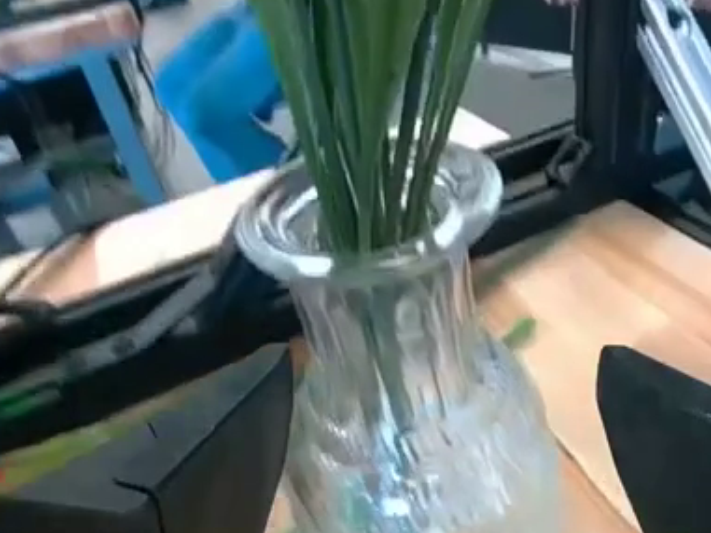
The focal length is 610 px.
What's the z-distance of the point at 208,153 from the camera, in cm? 168.4 cm
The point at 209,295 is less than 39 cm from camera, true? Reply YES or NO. YES
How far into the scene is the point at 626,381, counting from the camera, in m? 0.092 m
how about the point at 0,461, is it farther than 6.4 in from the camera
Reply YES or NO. YES
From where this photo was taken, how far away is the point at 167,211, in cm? 42.3 cm
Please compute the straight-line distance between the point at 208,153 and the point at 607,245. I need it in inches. 59.5 in
